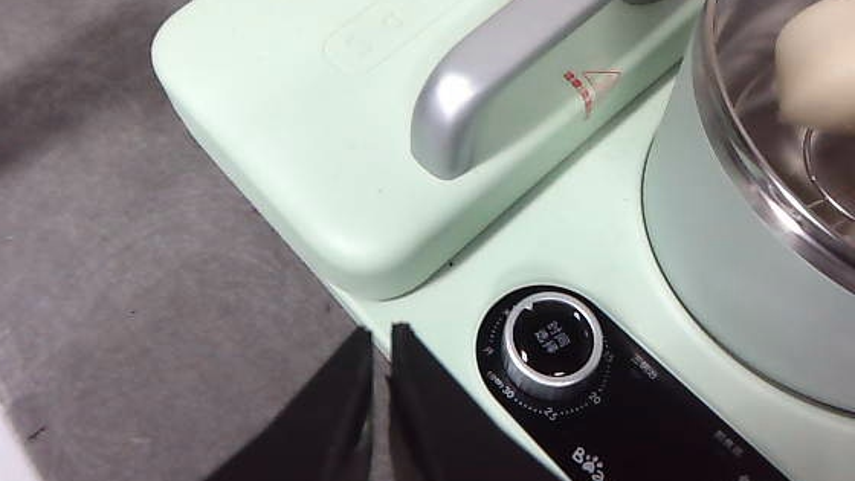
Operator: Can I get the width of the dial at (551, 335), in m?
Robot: 0.032 m
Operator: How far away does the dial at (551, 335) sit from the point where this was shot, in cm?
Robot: 23.2 cm
